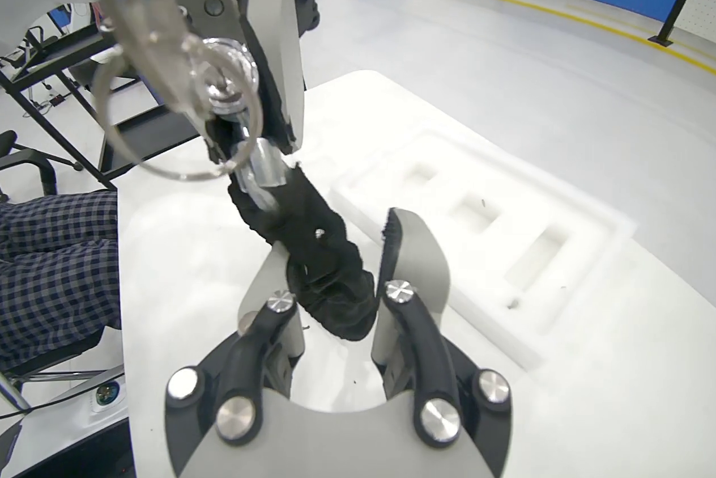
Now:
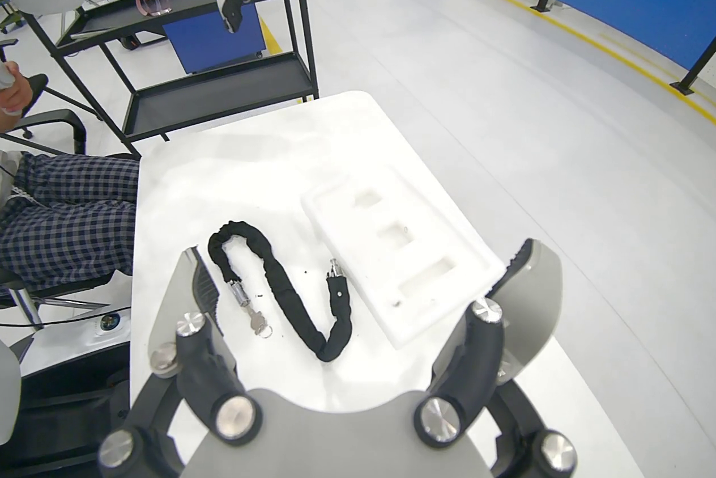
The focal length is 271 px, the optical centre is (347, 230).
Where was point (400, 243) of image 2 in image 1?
[478, 223]
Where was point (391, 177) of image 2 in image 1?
[440, 145]
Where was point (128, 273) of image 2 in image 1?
[118, 327]
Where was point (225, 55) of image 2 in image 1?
hidden
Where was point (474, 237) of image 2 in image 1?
[577, 194]
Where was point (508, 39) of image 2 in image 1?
[480, 24]
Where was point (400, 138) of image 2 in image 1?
[429, 106]
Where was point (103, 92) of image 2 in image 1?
[76, 142]
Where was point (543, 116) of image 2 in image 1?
[536, 89]
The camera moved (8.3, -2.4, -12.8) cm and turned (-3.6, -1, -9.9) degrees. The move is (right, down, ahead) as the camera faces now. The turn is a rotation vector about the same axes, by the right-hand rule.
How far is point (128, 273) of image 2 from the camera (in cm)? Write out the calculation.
Same point in image 1: (118, 327)
Lens distortion: too large to triangulate
Estimated depth ~ 63.1 cm
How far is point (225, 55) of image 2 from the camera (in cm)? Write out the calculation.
Same point in image 1: hidden, so can't triangulate
Estimated depth ~ 192.5 cm
